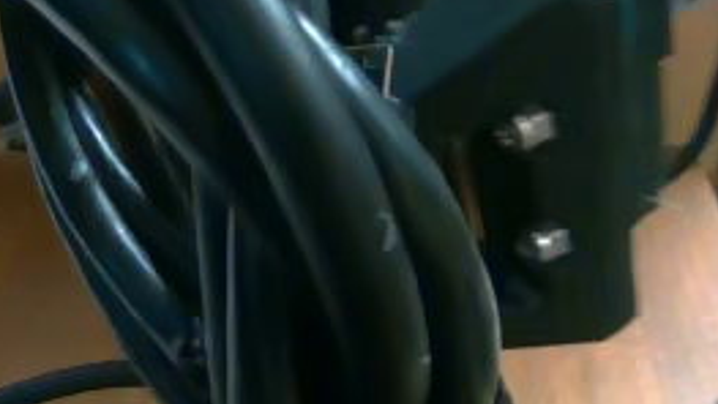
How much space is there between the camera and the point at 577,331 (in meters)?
0.153

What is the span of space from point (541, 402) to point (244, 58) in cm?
62.6

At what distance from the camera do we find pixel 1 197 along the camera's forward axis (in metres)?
0.924

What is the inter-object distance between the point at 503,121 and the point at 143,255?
0.058 m

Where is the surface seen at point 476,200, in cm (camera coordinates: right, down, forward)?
(1.9, 0.0, 14.6)

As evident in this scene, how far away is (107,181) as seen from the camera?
0.323 ft

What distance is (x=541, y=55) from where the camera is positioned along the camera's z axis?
0.124m

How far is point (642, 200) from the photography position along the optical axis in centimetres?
14.4

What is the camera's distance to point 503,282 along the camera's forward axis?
0.150 metres

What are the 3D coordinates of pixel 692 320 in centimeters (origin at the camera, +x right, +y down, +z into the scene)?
(25.9, 9.3, 71.8)

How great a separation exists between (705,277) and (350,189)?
75.0cm

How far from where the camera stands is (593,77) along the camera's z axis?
127mm

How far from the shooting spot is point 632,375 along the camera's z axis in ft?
2.214

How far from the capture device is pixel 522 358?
2.276ft

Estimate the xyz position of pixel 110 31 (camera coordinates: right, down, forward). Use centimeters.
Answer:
(-2.1, -1.4, 7.3)

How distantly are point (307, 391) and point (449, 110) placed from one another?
5.9 centimetres
